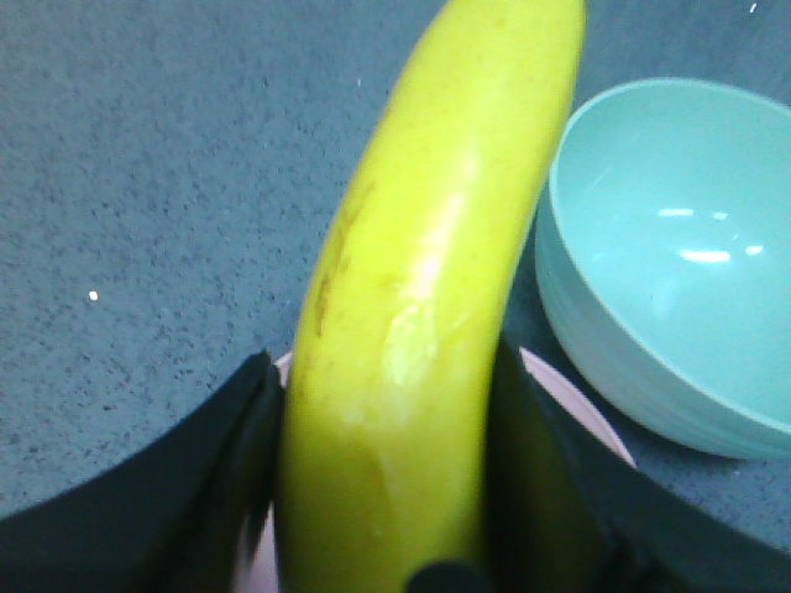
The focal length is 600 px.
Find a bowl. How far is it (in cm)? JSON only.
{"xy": [663, 221], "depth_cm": 36.3}
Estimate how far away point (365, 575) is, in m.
0.10
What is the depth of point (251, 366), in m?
0.11
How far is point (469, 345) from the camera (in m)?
0.10
